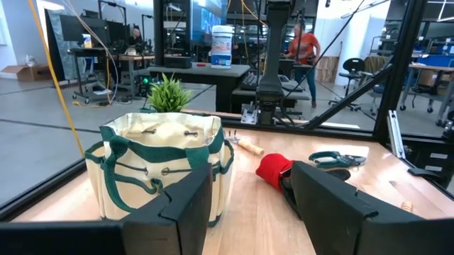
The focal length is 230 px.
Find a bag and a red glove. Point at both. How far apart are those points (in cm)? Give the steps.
Bag: at (131, 160), depth ≈ 26.2 cm
Red glove: at (274, 163), depth ≈ 43.6 cm
Offset across the image ≈ 20.1 cm
Depth offset = 43.6 − 26.2 = 17.4 cm
Distance = √(offset across the image² + depth offset²) = √(20.1² + 17.4²) = 26.6 cm
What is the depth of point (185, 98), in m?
0.65
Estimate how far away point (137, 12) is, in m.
5.04
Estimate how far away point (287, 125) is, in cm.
75.5
